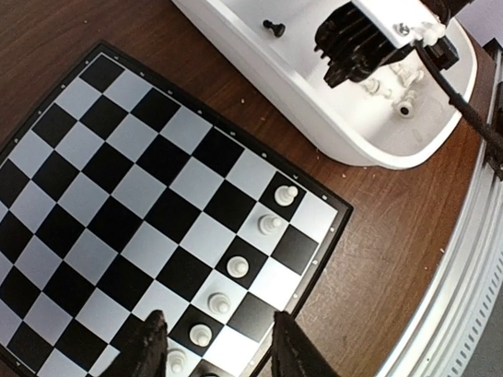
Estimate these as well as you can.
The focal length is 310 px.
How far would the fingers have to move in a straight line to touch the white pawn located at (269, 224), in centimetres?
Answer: 13.9 cm.
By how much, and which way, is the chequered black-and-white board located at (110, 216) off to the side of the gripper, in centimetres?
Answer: Left 8.3 cm.
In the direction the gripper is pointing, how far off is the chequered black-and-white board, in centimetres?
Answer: 12.4 cm.
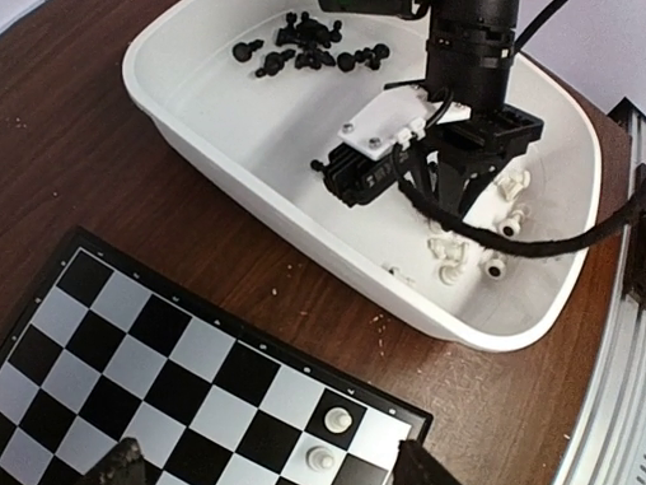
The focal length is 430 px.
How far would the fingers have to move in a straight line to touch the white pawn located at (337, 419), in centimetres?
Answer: 17.1 cm.
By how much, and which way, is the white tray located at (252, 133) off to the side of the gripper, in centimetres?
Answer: Left 1.5 cm.
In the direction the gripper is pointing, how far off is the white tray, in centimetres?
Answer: 29.0 cm.
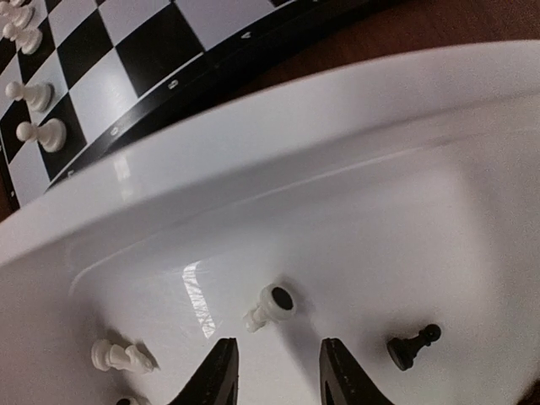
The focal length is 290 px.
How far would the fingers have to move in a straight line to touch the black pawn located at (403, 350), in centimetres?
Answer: 5.2 cm.
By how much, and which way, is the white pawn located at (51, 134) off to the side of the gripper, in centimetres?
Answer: Left 10.2 cm.
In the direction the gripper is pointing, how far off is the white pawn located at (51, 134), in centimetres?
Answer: 4.0 cm.
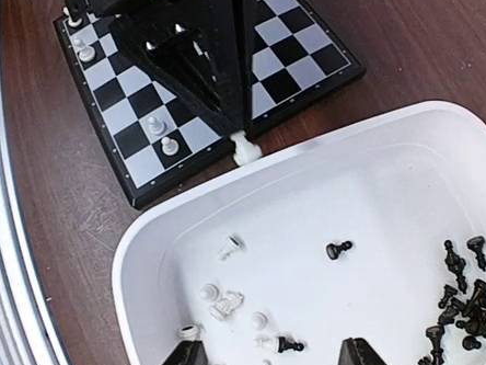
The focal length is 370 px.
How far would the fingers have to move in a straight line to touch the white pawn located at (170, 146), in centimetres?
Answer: 28.0 cm.
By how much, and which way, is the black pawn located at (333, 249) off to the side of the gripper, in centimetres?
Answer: Right 5.8 cm.
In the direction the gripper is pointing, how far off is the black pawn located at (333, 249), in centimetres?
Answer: 20.7 cm.
